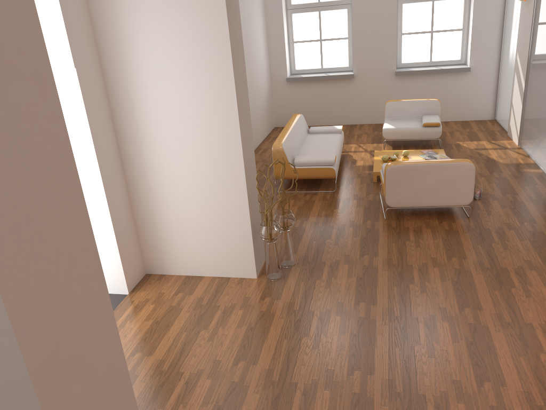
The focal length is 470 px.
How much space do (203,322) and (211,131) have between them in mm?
1551

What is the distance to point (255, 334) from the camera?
11.8ft

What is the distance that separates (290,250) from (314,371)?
4.75 ft

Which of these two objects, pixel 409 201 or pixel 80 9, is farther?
pixel 409 201

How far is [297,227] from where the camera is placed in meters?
5.30

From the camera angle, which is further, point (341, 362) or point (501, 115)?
point (501, 115)

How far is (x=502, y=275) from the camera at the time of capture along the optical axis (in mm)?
4056

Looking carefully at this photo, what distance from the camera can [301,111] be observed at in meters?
9.70

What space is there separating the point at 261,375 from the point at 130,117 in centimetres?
234

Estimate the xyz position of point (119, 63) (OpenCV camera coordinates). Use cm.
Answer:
(-125, -115, 383)

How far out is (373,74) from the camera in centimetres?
912

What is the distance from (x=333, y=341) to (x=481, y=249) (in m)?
1.96

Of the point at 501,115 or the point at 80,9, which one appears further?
the point at 501,115

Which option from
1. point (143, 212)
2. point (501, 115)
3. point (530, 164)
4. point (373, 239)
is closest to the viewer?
point (143, 212)

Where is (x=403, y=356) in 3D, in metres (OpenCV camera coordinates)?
(0.89, 1.04, 3.25)

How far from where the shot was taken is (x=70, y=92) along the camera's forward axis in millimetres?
3641

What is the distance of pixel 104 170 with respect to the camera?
3.93 metres

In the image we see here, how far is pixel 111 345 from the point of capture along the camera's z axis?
2039mm

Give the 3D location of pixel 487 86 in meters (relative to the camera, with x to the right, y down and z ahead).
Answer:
(3.97, -2.20, 8.77)

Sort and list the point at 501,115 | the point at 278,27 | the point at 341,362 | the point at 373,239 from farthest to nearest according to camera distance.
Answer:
1. the point at 278,27
2. the point at 501,115
3. the point at 373,239
4. the point at 341,362

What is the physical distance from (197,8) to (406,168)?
105 inches

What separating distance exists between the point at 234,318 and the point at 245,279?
0.59 m

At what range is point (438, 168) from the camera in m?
4.93
